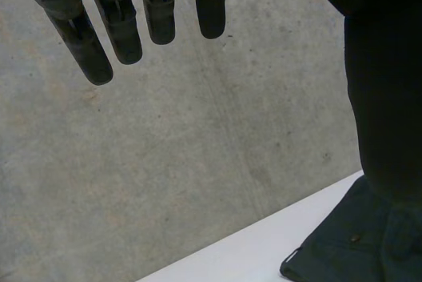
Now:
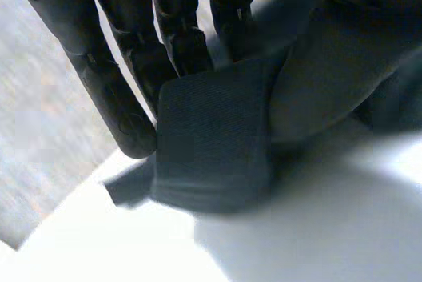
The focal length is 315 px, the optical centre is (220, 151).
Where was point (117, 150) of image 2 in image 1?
[153, 272]
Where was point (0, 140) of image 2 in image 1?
[61, 234]
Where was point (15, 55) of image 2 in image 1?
[107, 171]
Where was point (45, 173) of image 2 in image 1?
[85, 273]
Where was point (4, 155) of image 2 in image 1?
[58, 248]
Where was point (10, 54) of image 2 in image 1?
[103, 169]
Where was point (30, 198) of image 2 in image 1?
out of view
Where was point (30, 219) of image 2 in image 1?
out of view
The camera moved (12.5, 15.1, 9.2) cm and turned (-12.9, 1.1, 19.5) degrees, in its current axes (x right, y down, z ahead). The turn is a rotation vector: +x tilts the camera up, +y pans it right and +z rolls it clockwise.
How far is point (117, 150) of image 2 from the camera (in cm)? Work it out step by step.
Same point in image 1: (153, 272)
Lens distortion: small
With the camera's turn undone = (153, 272) rotated by (12.9, -1.1, -19.5) degrees = (181, 212)
Disparity in x = 181 - 117 = 64 px
Pixels from centre = 181 - 220 = -39 px
Depth = (focal length * move right - pixels from centre * move ahead) / disparity = (315 * 12.5 - (-39) * 9.2) / 64 = (3937.5 - (-358.8)) / 64 = 4296.3 / 64 = 67.1 cm
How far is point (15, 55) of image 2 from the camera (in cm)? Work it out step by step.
Same point in image 1: (107, 171)
Lens distortion: small
With the camera's turn undone = (107, 171) rotated by (12.9, -1.1, -19.5) degrees = (102, 139)
Disparity in x = 102 - 15 = 87 px
Pixels from centre = 102 - 220 = -118 px
Depth = (focal length * move right - pixels from centre * move ahead) / disparity = (315 * 12.5 - (-118) * 9.2) / 87 = (3937.5 - (-1085.6)) / 87 = 5023.1 / 87 = 57.7 cm
